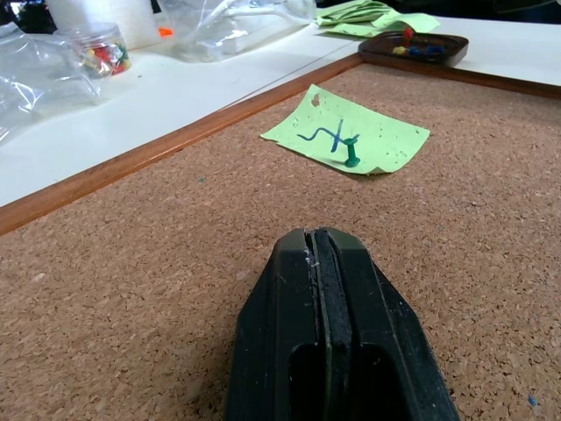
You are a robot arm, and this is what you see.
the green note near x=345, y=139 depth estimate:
7.4 in
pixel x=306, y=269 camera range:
2.9 in
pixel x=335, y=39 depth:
16.2 in
